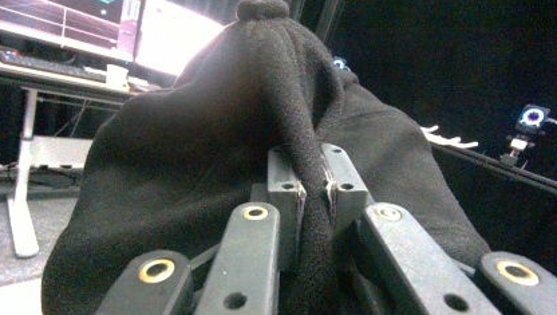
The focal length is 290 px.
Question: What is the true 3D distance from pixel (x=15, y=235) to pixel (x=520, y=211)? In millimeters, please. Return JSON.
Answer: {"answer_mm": 2049}

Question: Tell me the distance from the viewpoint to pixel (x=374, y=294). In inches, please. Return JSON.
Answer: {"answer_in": 2.6}

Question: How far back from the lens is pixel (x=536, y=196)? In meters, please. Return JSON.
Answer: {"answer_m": 1.071}

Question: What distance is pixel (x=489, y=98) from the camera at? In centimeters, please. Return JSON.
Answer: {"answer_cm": 121.6}

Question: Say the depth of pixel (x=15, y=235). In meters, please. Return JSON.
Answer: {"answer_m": 1.217}

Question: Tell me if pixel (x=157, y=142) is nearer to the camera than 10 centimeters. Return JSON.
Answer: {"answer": false}

